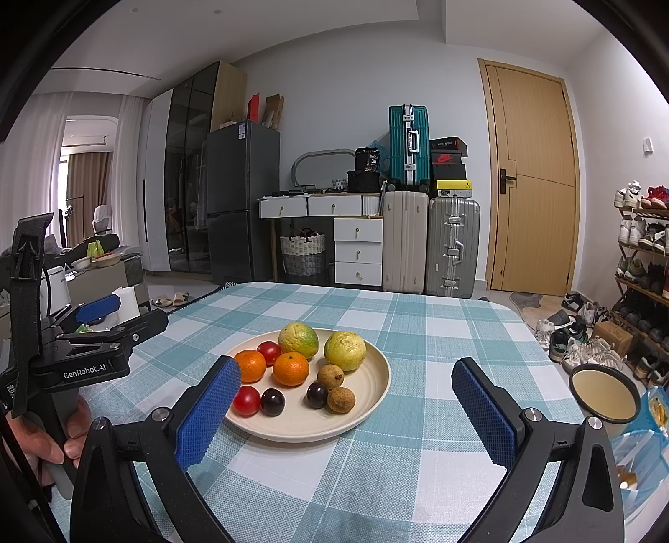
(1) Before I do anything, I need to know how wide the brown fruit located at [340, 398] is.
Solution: About 2.8 cm, judging by the image.
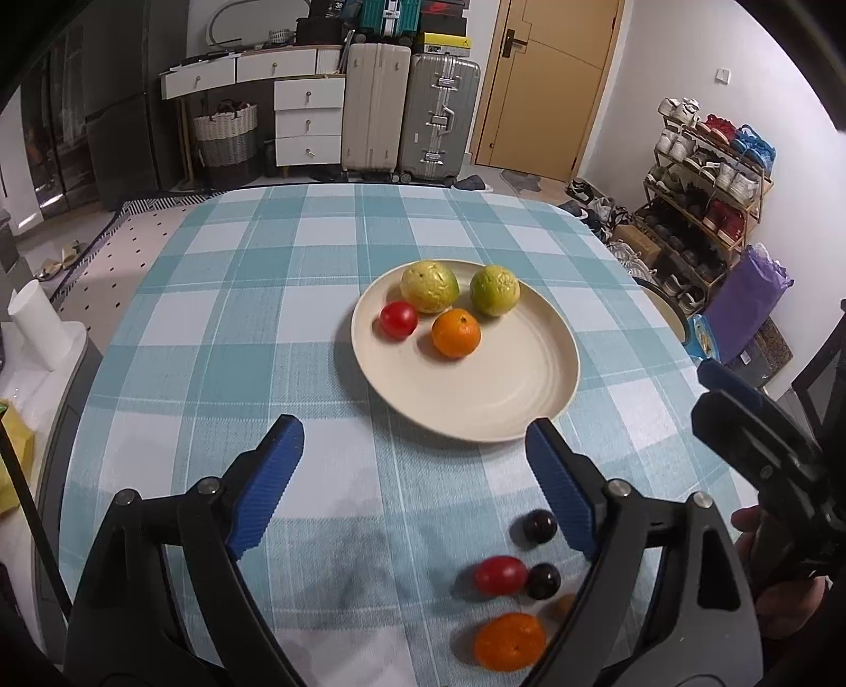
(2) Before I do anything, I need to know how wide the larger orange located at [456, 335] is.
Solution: About 4.6 cm, judging by the image.
